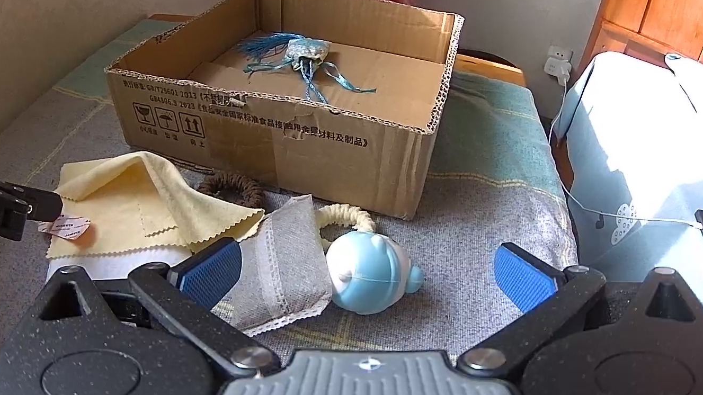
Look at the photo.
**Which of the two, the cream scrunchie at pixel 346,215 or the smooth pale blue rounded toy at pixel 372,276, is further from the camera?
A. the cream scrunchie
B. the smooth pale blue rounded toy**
A. the cream scrunchie

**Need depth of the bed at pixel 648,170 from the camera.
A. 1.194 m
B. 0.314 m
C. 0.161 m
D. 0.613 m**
D. 0.613 m

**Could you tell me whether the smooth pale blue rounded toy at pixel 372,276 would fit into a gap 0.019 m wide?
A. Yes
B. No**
B. No

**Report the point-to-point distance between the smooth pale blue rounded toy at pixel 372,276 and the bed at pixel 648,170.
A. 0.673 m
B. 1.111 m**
A. 0.673 m

